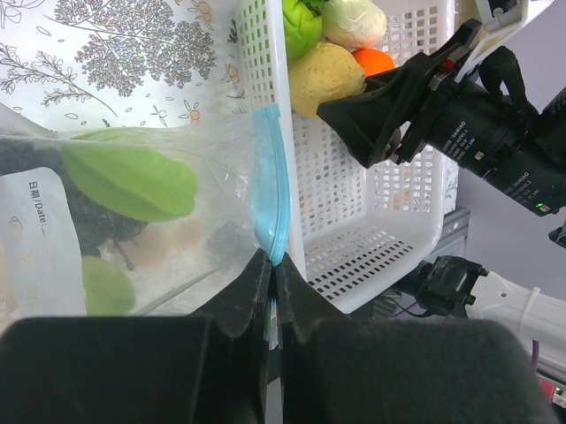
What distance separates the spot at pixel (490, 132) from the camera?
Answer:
249 mm
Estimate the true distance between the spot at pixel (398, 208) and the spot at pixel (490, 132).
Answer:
245 mm
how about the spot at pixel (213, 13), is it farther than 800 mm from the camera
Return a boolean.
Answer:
false
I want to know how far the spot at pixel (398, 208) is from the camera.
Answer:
488 mm
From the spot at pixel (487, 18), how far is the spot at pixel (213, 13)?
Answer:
226 mm
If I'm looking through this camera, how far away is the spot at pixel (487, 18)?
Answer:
215 mm
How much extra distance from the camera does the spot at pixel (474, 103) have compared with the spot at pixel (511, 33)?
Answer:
42 mm
